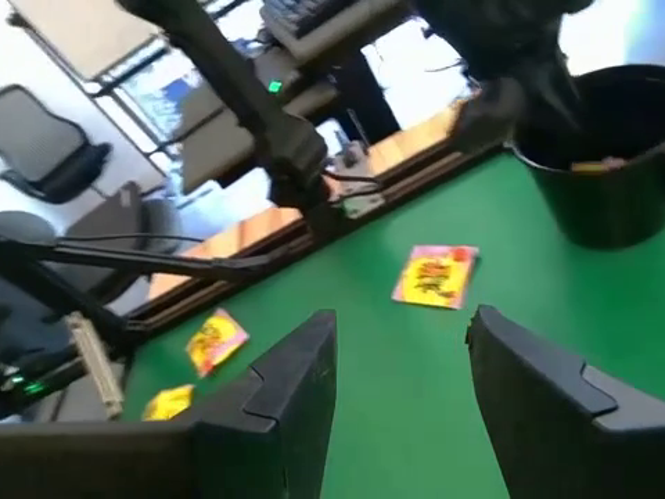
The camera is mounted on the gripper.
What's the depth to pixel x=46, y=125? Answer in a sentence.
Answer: The depth is 3019 millimeters.
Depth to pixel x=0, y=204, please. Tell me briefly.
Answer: Roughly 3095 millimeters from the viewpoint.
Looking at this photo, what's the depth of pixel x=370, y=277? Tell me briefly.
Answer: Roughly 554 millimeters from the viewpoint.
